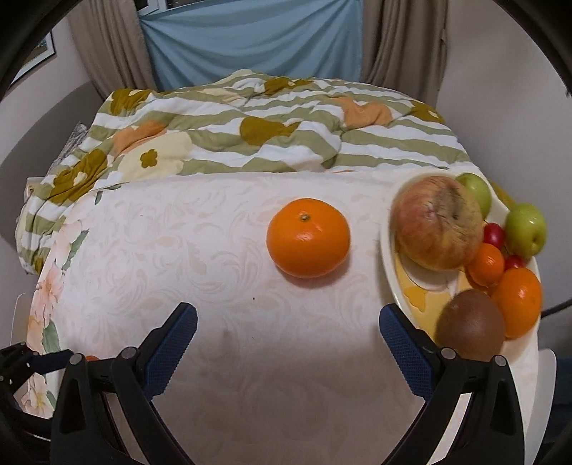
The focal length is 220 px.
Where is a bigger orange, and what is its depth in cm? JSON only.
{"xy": [308, 238], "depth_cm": 13.4}
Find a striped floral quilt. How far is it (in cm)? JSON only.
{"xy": [279, 129], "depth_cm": 54.7}
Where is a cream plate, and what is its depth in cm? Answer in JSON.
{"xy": [388, 258], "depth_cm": 13.1}
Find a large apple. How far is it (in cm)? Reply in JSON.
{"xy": [438, 227], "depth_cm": 11.1}
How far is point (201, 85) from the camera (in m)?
1.080
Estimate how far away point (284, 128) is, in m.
0.549
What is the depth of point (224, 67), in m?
0.987
